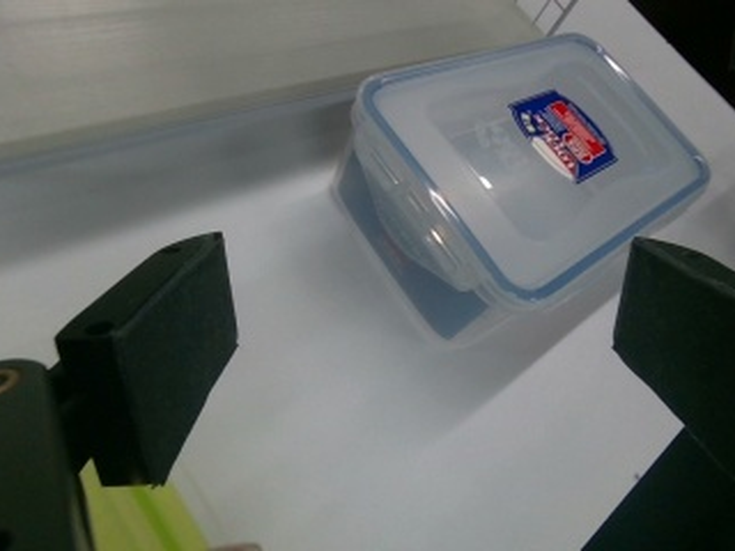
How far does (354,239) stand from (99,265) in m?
0.116

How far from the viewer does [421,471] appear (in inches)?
8.35

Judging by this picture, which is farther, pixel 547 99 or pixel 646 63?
pixel 646 63

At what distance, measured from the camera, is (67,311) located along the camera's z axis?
0.198 metres

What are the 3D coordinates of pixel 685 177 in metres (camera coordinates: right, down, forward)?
(0.175, -0.054, 0.264)

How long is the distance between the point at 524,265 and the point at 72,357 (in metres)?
0.163

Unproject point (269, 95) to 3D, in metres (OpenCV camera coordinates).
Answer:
(-0.053, -0.098, 0.274)

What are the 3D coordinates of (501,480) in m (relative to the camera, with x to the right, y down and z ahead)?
(0.061, 0.093, 0.222)

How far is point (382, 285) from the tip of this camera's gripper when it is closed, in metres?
0.144

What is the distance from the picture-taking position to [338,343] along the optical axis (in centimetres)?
22.9

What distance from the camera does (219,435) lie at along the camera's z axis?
0.637 ft

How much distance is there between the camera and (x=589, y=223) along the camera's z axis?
21.7 cm

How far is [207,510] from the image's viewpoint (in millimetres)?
181

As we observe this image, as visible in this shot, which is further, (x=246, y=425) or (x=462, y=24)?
(x=462, y=24)

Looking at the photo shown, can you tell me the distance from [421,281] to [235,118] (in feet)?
0.446

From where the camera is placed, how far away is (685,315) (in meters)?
0.083

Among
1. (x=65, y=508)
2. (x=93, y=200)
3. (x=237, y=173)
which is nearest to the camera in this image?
(x=65, y=508)

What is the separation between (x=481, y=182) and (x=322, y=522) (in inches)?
5.86

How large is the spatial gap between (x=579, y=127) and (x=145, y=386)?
240mm

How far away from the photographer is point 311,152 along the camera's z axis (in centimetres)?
27.7

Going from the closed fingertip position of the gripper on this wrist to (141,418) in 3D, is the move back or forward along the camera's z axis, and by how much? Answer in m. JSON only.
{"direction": "back", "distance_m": 0.033}

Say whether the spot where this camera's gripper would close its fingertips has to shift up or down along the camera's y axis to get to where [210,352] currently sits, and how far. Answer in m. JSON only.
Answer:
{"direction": "down", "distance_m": 0.019}

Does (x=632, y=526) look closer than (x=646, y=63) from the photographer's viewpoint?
Yes

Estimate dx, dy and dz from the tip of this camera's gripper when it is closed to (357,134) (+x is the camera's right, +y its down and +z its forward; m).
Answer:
(-0.015, -0.056, 0.108)

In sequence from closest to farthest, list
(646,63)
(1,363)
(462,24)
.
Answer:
(1,363) → (462,24) → (646,63)

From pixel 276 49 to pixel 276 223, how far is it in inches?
4.31

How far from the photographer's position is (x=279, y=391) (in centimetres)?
20.9
